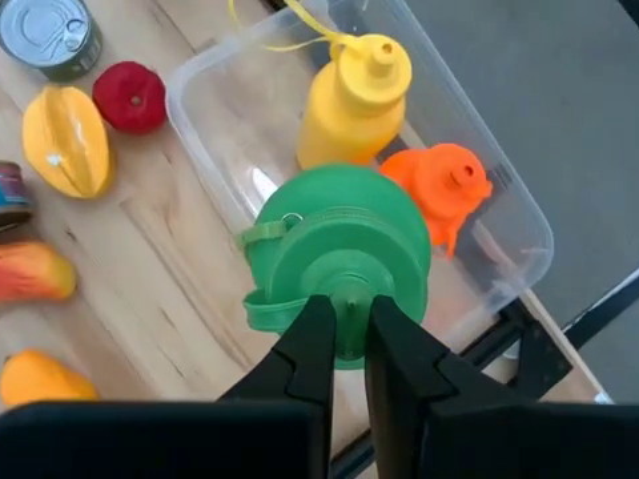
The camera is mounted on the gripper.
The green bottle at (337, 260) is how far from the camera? Relative to the camera, the green bottle at (337, 260) sits at a depth of 11.8 centimeters.
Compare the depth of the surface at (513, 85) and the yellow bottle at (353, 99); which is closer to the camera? Comparing the surface at (513, 85) and the yellow bottle at (353, 99), the smaller distance from the camera belongs to the yellow bottle at (353, 99).
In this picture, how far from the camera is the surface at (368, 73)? The surface at (368, 73) is at a depth of 27.6 centimeters.
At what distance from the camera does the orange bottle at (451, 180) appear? Measured from the camera, the orange bottle at (451, 180) is 27.2 centimeters away.
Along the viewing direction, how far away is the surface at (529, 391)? The distance from the camera to the surface at (529, 391) is 44.0 centimeters.
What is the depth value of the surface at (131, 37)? As far as I can tell, the surface at (131, 37) is 43.8 centimeters from the camera.
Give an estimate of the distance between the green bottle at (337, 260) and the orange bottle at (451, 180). Between the green bottle at (337, 260) and the orange bottle at (451, 180), the distance is 17.8 centimeters.
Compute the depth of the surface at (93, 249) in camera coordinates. The distance from the camera to the surface at (93, 249) is 41.1 centimeters.
